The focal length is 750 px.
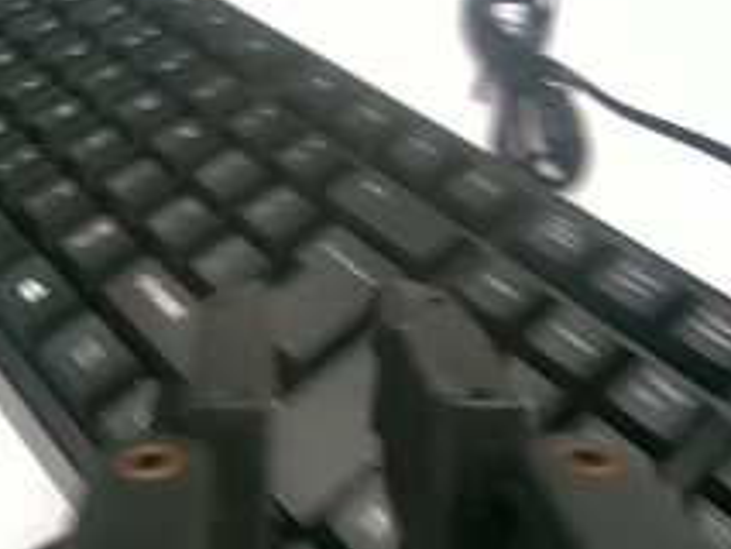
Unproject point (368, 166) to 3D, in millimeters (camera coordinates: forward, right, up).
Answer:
(197, 0, 28)

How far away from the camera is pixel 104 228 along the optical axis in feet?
0.570

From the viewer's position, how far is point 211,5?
0.239m

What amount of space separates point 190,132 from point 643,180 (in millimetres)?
128

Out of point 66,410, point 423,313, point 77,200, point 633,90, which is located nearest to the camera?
point 423,313

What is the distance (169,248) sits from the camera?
0.560 feet

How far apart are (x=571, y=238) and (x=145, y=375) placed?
0.098 metres

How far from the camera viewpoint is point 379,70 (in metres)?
0.255

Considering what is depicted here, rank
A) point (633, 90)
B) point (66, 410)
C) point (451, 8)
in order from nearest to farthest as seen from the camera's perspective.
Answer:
point (66, 410)
point (633, 90)
point (451, 8)

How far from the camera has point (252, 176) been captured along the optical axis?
0.186 m

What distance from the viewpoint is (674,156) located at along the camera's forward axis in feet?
0.760

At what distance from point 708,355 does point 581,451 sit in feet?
0.316

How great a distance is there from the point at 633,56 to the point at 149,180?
0.171 metres

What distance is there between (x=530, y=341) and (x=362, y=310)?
0.114 feet

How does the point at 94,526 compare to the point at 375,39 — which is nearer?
the point at 94,526

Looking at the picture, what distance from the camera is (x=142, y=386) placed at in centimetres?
14.9

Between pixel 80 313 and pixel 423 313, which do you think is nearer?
pixel 423 313

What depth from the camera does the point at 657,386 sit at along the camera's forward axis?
15.3 centimetres

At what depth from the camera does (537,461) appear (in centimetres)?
7.2

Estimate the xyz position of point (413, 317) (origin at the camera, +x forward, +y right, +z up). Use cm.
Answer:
(9.3, 0.6, -0.5)

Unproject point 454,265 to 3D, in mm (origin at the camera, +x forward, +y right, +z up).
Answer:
(173, 19, 2)

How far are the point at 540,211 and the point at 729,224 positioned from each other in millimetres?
64

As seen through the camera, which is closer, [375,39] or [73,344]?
[73,344]
